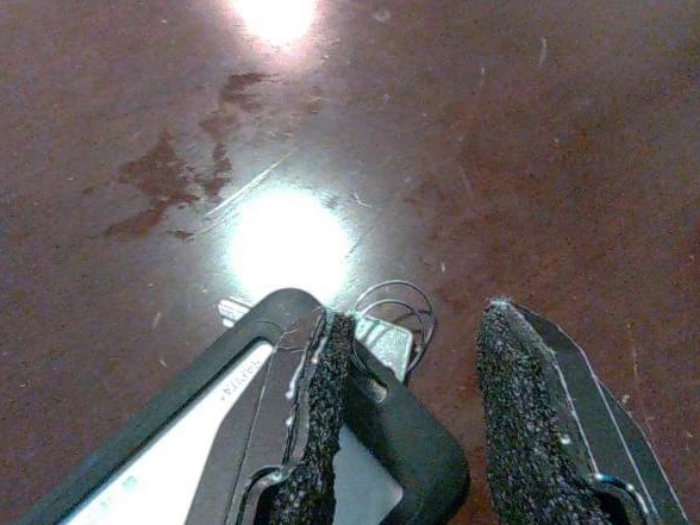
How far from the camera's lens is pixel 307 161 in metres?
0.166

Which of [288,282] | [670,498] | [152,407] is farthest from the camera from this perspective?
[288,282]

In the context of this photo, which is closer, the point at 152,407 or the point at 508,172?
the point at 152,407

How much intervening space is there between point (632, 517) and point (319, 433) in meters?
0.044

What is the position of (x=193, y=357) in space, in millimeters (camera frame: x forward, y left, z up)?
(131, 42, -26)

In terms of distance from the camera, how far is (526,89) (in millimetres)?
180

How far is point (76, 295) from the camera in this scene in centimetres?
14.3

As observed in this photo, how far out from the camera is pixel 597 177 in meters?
0.160

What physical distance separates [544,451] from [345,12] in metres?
0.192

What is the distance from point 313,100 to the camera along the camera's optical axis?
18.1cm

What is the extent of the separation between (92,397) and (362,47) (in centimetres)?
15.7

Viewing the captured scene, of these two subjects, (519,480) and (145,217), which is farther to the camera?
(145,217)

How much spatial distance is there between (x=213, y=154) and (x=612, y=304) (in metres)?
0.137

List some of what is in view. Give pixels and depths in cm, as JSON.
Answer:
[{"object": "black-framed card holder", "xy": [131, 486], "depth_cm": 10.5}]

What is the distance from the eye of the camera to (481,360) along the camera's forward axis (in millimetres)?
102

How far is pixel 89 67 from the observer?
19.5 centimetres

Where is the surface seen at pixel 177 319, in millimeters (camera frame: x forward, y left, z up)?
(138, 49, -16)

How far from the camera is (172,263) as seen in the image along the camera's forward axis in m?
0.147
